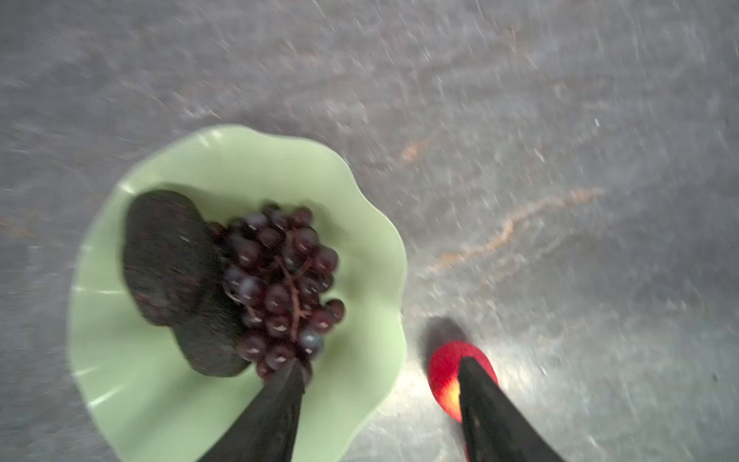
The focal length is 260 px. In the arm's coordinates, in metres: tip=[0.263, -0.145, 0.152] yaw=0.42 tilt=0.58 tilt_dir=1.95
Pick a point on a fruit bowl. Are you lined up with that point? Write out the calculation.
Fruit bowl: pixel (163, 411)
Spot straight below the gripper: (366, 316)
Gap right in the picture: about -0.144 m
Gap up in the picture: about -0.060 m
Picture right, in the arm's axes = (cos(yaw), sin(yaw)) = (cos(0.42), sin(0.42)) = (0.913, 0.408)
Picture up, in the arm's axes = (-sin(yaw), cos(yaw)) = (-0.408, 0.913)
Move = gap right * picture right + gap up * picture up = -0.144 * (0.913, 0.408) + (-0.060) * (-0.408, 0.913) = (-0.107, -0.114) m
Goal = tip + move = (0.263, -0.145) + (-0.107, -0.114) = (0.156, -0.259) m
Distance to move = sqrt((-0.107)^2 + (-0.114)^2) = 0.156 m
Lined up (within 0.02 m)? 0.156 >= 0.02, so no
